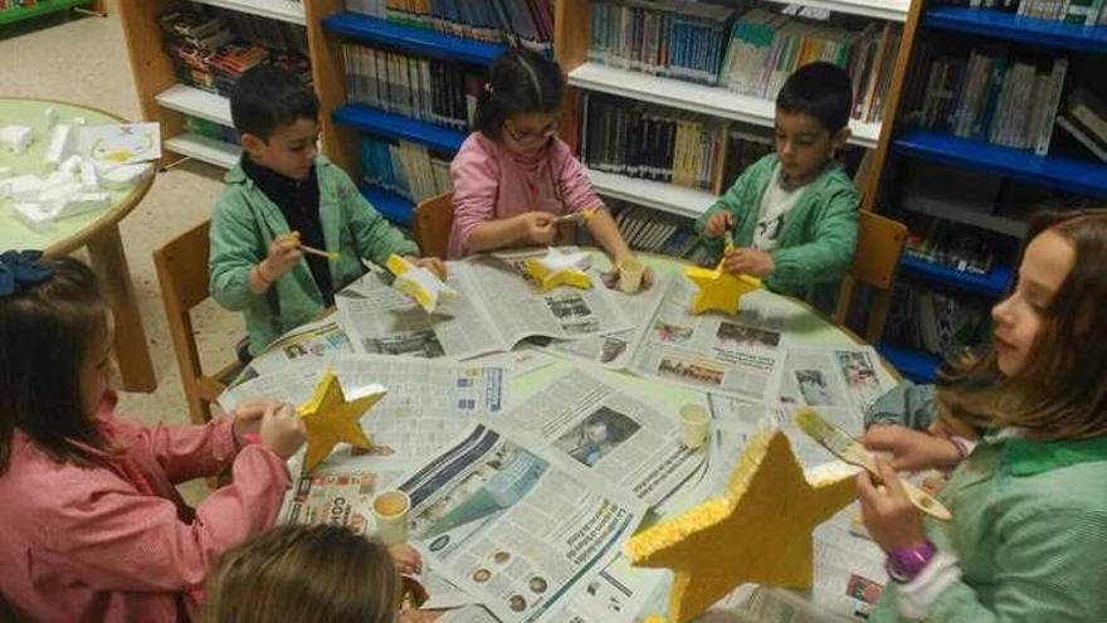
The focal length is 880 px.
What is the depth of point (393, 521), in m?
1.26
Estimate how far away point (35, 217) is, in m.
2.01
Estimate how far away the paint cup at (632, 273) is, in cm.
191.2
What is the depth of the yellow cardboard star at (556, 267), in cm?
192.4
